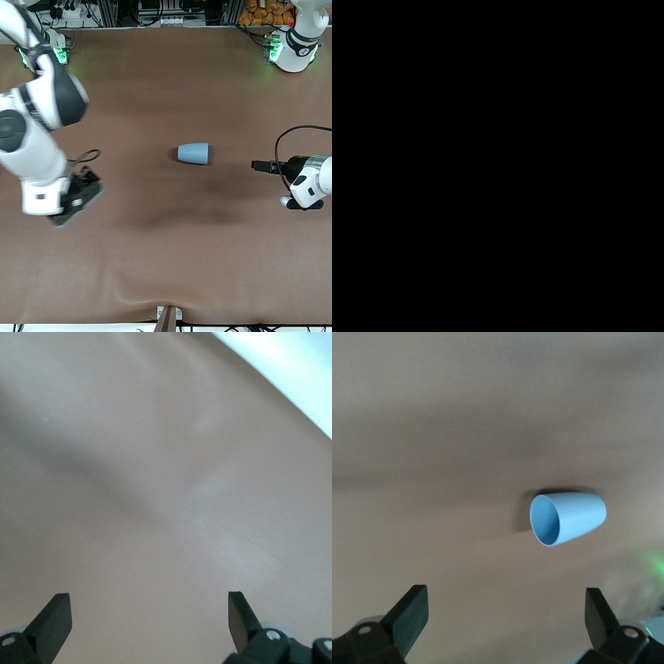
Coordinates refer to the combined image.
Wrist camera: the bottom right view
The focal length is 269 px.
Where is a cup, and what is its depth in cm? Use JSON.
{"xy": [573, 517], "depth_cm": 38.5}
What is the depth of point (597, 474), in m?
0.46
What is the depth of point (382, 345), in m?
0.24
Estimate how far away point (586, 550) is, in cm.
56.2
